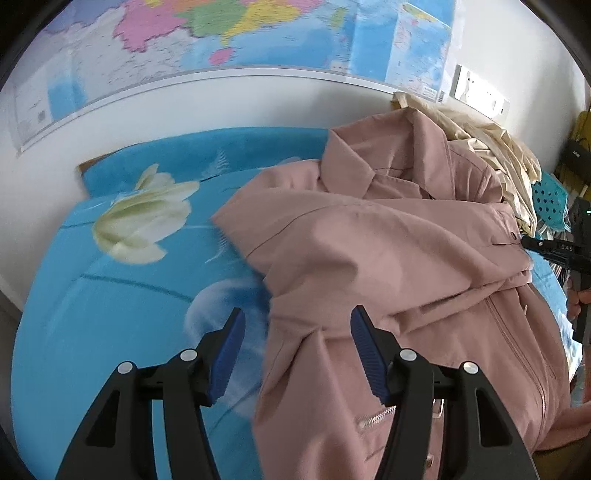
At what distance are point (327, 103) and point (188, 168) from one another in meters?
0.27

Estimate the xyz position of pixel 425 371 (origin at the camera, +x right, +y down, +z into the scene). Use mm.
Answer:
(44, 40, 61)

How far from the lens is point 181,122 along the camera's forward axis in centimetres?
30.3

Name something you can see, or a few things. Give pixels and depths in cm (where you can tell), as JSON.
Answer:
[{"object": "pink jacket", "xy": [388, 258], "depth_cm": 16.1}, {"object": "map", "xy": [221, 33]}, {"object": "teal perforated basket", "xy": [550, 199]}, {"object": "socket strip", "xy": [480, 92]}, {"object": "blue bed sheet", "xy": [92, 332]}]

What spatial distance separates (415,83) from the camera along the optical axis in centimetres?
29.9

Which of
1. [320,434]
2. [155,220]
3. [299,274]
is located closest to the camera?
[320,434]

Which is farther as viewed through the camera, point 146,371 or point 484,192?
point 484,192

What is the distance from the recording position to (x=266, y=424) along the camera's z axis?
0.12 metres

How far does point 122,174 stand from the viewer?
0.32 meters

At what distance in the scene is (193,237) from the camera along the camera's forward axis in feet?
0.76

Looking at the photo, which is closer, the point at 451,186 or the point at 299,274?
the point at 299,274

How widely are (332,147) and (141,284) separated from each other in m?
0.30

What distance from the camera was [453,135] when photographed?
0.28 meters

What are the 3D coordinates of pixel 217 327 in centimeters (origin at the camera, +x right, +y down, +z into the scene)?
(-6.3, 6.0, 17.2)

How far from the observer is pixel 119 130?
27.0 centimetres

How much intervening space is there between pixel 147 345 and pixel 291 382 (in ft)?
0.40

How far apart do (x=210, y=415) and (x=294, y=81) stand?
16.91 inches

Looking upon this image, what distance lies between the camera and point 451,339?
16.5 cm
